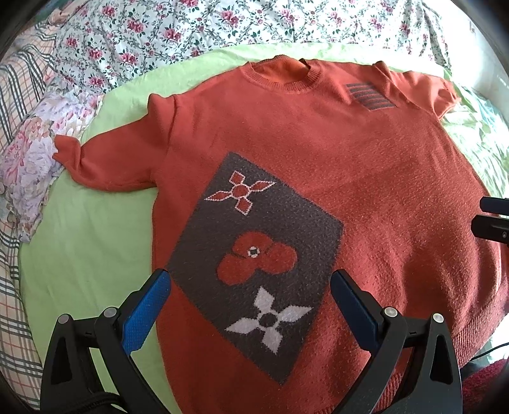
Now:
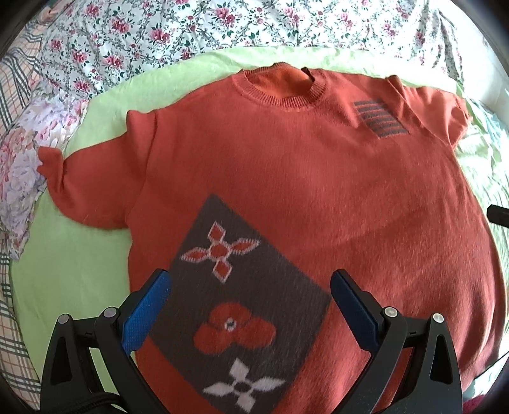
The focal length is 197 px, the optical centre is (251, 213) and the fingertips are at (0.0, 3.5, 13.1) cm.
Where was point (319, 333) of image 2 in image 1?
[337, 255]
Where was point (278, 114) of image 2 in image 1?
[282, 95]
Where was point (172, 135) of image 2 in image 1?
[191, 114]
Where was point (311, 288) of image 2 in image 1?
[324, 217]
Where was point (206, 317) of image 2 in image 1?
[230, 247]
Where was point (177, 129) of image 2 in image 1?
[195, 109]
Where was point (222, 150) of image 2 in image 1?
[236, 123]
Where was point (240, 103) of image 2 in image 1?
[249, 88]
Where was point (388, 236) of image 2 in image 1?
[385, 179]
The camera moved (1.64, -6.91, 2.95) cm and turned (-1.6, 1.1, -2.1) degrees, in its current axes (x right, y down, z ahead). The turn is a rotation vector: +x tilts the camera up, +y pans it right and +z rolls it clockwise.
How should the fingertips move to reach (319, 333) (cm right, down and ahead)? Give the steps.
Same point in image 1: (337, 255)
Lens distortion: too large to triangulate
Estimated depth ≈ 14.5 cm
Right of the camera ≈ 6.1 cm
Down from the camera ≈ 10.8 cm
From the fingertips = (right, down, depth) - fingertips = (6.1, 10.8, 14.5) - (0.0, 3.5, 13.1) = (6.1, 7.3, 1.4) cm
Between the fingers? no
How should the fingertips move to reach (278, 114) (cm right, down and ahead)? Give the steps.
Same point in image 1: (282, 95)
Lens distortion: too large to triangulate
Estimated depth ≈ 27.9 cm
Right of the camera ≈ 4.2 cm
Down from the camera ≈ -15.6 cm
From the fingertips = (right, down, depth) - fingertips = (4.2, -15.6, 27.9) - (0.0, 3.5, 13.1) = (4.2, -19.1, 14.8) cm
Between the fingers? no
